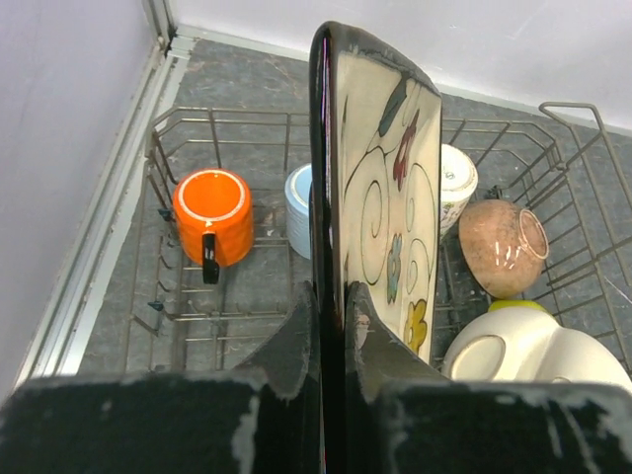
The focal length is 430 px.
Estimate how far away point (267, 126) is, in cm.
65.8
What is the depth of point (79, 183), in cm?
56.9
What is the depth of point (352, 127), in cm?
12.5
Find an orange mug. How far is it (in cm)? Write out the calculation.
Position in the image: (210, 202)
Edges: (204, 169), (227, 265)
Span in the image = √((227 − 204)² + (265 − 169)²) = 99 px
Actual span ≈ 11.3 cm
Depth = focal length × actual span / span in the image = 430 × 11.3 / 99 = 49.1 cm
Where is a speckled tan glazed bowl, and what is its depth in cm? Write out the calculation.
Position in the image: (502, 231)
Edges: (489, 199), (521, 293)
Span in the image = √((521 − 489)² + (293 − 199)²) = 99 px
Actual span ≈ 12.0 cm
Depth = focal length × actual span / span in the image = 430 × 12.0 / 99 = 52.1 cm
